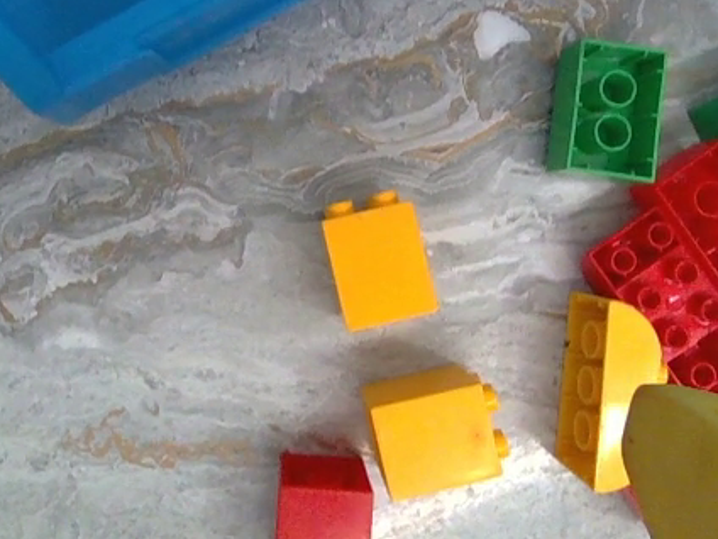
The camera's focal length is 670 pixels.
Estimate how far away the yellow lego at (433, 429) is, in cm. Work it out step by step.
Real size ≈ 3.9 cm
Edge pixels: (376, 444), (490, 416)
Size in the image = √((490 - 376)² + (444 - 416)²) = 117 px
Distance = focal length · real size / size in the image = 670 · 3.9 / 117 = 22.3 cm
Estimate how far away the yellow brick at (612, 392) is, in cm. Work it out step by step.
Real size ≈ 6.3 cm
Edge pixels: (603, 492), (621, 303)
Size in the image = √((621 - 603)² + (492 - 303)²) = 190 px
Distance = focal length · real size / size in the image = 670 · 6.3 / 190 = 22.2 cm
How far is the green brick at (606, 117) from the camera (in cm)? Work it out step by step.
Real size ≈ 4.8 cm
Edge pixels: (600, 176), (615, 44)
Size in the image = √((615 - 600)² + (176 - 44)²) = 133 px
Distance = focal length · real size / size in the image = 670 · 4.8 / 133 = 24.2 cm
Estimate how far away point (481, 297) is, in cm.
25.4
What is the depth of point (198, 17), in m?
0.209
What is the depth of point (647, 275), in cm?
23.4
